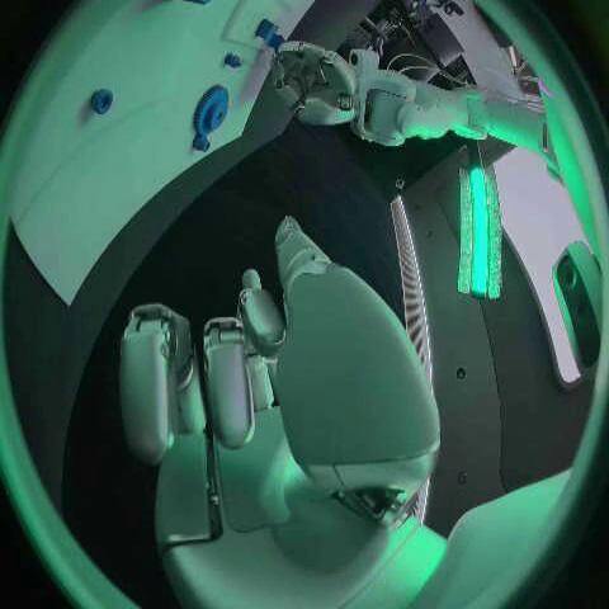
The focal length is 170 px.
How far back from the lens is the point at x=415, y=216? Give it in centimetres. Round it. 189cm
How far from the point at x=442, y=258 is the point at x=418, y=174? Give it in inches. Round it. 58in
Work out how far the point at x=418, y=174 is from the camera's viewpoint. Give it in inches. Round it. 80in
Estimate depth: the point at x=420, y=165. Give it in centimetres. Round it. 193cm
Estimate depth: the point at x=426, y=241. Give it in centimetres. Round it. 161cm
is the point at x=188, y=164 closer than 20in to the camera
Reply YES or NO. YES
